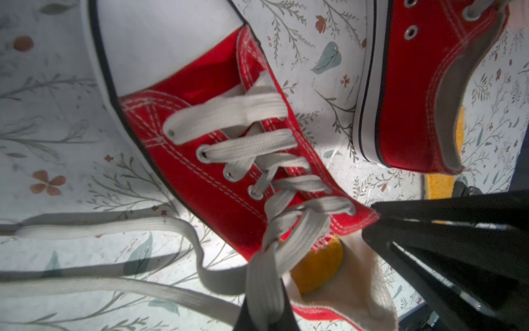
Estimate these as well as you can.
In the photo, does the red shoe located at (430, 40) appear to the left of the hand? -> No
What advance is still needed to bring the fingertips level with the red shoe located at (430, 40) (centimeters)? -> 8.6 cm
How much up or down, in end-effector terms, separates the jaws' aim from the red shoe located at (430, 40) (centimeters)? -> Up 10.2 cm
